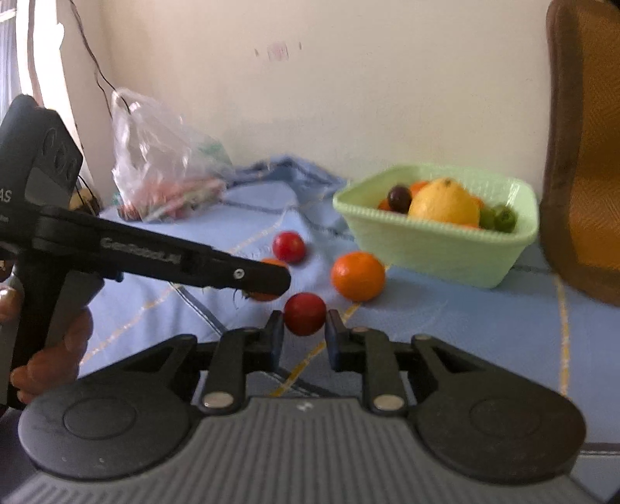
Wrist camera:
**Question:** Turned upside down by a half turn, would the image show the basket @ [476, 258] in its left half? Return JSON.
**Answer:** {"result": "yes"}

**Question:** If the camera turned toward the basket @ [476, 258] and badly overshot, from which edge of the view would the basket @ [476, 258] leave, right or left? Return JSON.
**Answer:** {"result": "left"}

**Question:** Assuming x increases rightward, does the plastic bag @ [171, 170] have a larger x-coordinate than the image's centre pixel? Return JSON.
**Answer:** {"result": "no"}

